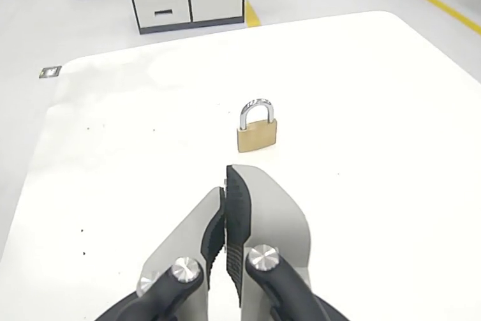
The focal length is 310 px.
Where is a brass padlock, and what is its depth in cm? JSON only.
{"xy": [258, 134], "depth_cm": 32.8}
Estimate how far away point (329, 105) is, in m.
0.375
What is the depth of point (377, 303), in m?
0.222
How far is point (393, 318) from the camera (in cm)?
21.3
